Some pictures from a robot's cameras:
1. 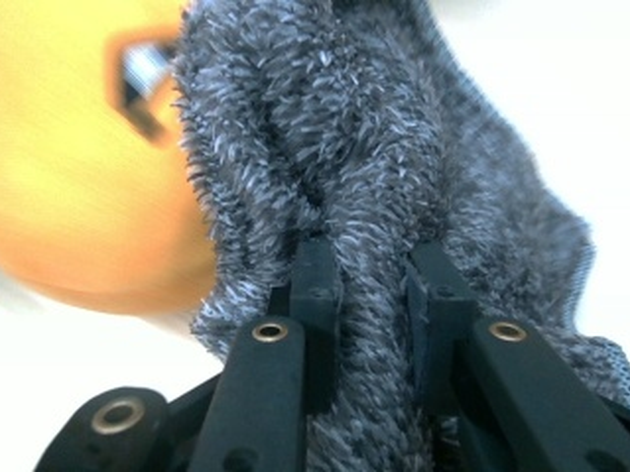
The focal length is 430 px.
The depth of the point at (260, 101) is 3.7 inches.
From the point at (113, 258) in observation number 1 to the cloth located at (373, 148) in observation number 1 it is 3.4 inches.
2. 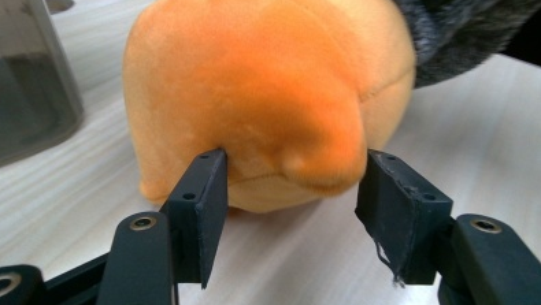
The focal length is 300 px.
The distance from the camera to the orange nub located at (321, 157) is 3.2 inches.
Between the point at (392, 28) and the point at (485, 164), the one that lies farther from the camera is the point at (485, 164).
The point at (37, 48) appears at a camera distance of 5.6 inches.
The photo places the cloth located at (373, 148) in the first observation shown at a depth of 3.8 inches.
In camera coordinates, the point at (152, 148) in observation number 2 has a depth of 4.6 inches.
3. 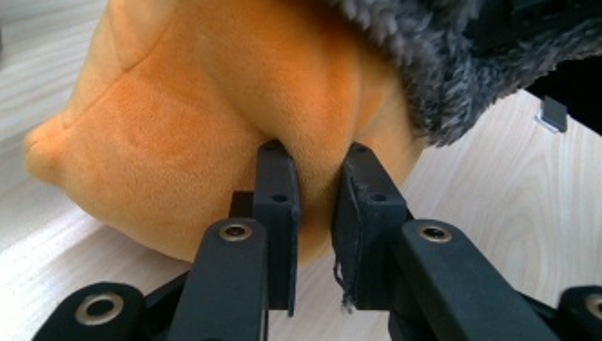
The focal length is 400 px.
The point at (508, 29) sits 4.0 inches from the camera.
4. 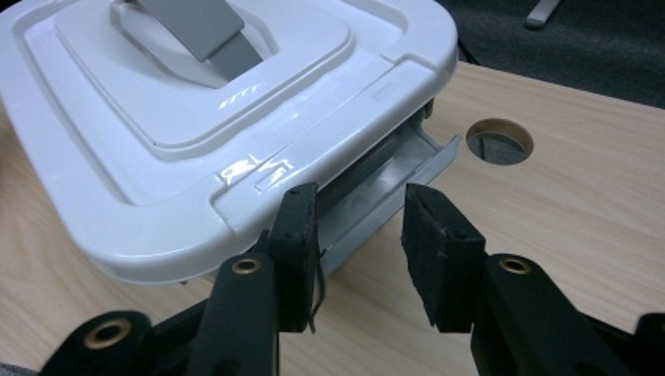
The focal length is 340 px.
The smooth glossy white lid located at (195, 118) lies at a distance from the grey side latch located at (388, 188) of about 3.2 inches.
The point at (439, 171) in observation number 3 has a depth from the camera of 9.9 inches.
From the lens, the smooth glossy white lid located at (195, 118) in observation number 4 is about 5.0 inches away.
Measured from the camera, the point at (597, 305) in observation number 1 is 5.9 inches away.
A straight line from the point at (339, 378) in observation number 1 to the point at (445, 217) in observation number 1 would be 1.9 inches long.
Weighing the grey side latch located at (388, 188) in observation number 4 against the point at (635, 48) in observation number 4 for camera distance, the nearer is the grey side latch located at (388, 188) in observation number 4.
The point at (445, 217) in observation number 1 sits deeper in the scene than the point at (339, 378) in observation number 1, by 0.9 inches.
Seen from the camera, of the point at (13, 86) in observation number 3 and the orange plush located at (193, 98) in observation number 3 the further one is the point at (13, 86) in observation number 3.
